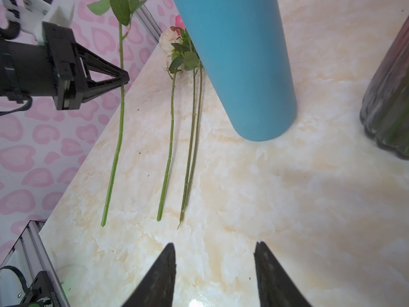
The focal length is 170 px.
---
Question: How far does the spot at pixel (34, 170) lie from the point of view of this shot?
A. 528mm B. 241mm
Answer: A.

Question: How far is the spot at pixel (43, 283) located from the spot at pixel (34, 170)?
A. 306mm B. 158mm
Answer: A.

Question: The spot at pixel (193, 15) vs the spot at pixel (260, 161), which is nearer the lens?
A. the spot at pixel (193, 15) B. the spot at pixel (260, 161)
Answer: A.

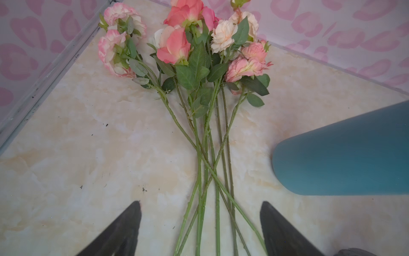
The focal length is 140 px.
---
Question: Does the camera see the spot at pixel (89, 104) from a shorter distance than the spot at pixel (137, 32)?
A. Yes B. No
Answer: A.

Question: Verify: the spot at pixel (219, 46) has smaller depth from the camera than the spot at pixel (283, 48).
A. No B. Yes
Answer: B.

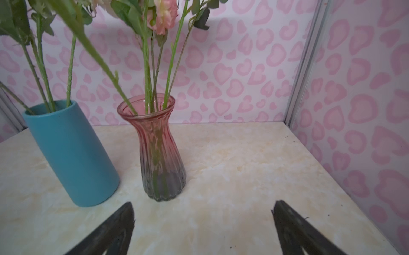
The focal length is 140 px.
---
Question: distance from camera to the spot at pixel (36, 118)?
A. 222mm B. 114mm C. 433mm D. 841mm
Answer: A.

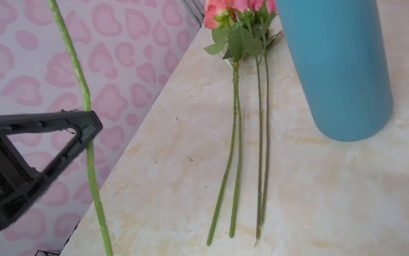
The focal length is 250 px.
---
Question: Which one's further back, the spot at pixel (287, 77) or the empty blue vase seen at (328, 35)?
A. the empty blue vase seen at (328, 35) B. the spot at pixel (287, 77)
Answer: B.

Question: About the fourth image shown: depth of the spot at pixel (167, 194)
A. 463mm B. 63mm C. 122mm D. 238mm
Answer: A.

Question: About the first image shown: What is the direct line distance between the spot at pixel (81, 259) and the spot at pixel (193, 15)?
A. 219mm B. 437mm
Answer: B.

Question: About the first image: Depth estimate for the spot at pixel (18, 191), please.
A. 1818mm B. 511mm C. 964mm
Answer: B.

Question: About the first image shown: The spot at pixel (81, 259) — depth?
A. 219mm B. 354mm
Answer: B.

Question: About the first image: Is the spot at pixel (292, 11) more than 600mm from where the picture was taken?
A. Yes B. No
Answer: B.

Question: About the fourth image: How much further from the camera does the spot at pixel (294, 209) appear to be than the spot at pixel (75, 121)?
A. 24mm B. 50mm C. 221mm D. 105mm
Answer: D.

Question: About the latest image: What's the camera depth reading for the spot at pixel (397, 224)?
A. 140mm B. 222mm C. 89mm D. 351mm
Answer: B.

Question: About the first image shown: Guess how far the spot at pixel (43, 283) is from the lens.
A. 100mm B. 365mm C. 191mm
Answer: B.

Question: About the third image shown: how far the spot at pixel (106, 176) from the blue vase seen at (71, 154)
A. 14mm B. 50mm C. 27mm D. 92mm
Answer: D.

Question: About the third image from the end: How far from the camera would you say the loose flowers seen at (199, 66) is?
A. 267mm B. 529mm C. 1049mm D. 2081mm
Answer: A.

